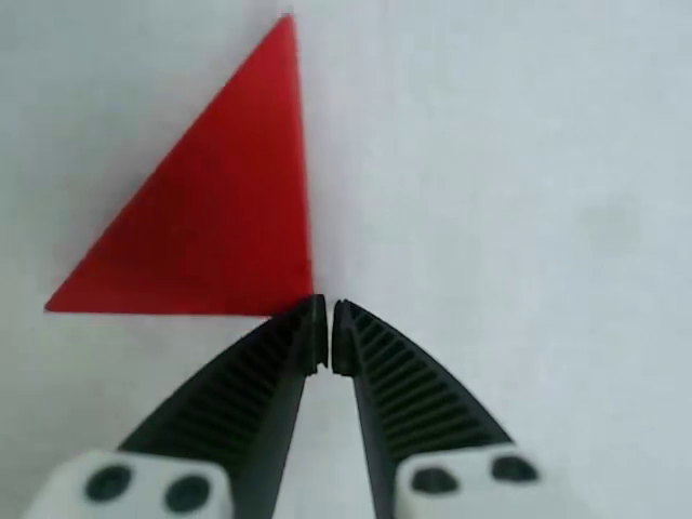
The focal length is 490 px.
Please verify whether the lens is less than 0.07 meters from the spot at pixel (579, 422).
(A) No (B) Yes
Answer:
(A) No
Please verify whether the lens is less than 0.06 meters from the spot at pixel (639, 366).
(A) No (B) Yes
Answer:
(A) No
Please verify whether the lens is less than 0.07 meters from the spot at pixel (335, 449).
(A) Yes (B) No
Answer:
(B) No
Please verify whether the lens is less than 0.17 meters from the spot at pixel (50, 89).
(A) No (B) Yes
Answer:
(B) Yes
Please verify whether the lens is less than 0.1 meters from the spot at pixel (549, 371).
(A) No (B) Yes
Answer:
(A) No
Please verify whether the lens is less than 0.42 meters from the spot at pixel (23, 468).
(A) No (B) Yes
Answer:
(B) Yes
